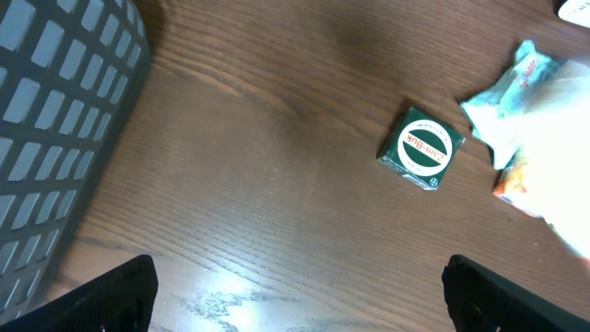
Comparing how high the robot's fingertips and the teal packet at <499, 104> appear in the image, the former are lower.
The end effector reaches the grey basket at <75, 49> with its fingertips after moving 144 mm to the left, 56 mm up and 135 mm forward.
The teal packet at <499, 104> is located 308 mm from the end effector's fingertips.
